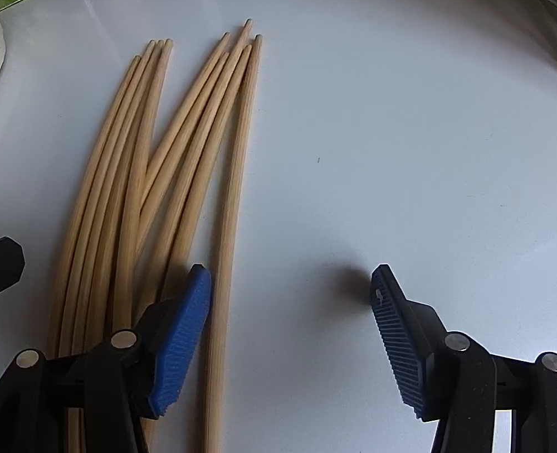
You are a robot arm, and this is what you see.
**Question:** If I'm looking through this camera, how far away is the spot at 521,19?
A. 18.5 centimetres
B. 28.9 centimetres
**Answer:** A.

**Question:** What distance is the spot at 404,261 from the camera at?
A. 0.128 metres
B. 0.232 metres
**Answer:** A.

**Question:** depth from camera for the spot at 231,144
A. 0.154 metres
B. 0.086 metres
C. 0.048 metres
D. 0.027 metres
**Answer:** A.

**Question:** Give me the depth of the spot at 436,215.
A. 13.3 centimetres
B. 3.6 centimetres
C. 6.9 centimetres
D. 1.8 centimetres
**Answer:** A.

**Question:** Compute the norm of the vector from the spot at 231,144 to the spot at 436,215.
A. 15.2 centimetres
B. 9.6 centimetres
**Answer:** B.

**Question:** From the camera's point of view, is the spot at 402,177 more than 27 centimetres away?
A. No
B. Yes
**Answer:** A.

